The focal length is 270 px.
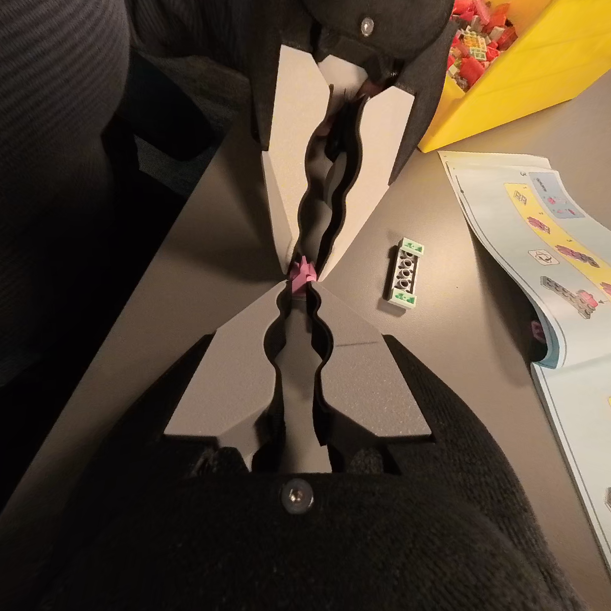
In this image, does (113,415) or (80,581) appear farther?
(113,415)

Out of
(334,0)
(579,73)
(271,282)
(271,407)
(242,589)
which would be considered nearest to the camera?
(242,589)

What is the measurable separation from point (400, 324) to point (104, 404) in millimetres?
164

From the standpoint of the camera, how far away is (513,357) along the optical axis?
0.183 m

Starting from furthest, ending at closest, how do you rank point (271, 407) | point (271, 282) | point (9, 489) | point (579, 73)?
point (579, 73), point (9, 489), point (271, 282), point (271, 407)

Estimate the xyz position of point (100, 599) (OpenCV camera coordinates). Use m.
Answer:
(-0.030, 0.042, 0.038)

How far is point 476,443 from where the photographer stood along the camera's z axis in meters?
0.063

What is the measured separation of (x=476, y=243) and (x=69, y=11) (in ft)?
0.849

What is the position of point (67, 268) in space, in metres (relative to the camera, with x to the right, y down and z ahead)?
(-0.170, -0.026, 0.190)

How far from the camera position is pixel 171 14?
0.189 metres

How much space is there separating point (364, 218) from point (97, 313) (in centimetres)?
23.8

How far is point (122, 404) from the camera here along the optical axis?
124 millimetres

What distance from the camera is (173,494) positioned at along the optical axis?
0.050 metres

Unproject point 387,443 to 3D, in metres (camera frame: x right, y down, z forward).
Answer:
(0.019, 0.032, 0.063)

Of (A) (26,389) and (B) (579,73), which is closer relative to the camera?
(A) (26,389)

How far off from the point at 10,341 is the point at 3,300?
1.52 inches

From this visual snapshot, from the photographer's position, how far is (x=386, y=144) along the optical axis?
138mm

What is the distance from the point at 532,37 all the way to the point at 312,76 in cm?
13.4

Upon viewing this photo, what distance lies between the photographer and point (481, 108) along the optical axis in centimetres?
20.4

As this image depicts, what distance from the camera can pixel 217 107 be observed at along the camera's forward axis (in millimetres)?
1063

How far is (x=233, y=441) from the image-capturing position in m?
0.065

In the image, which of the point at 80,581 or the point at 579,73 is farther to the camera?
the point at 579,73

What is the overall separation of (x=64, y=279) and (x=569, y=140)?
19.20 inches
